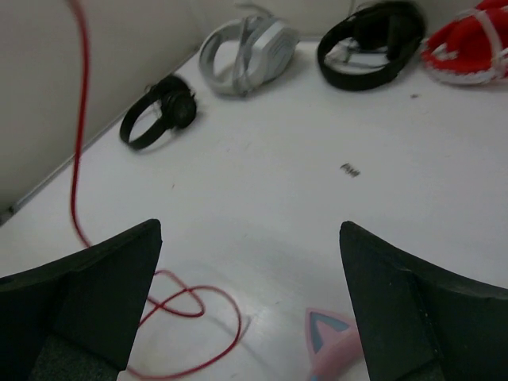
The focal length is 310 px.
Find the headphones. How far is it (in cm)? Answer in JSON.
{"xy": [268, 41], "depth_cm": 53.4}
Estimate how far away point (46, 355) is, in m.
0.072
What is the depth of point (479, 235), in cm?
30.7
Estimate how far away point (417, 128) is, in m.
0.421
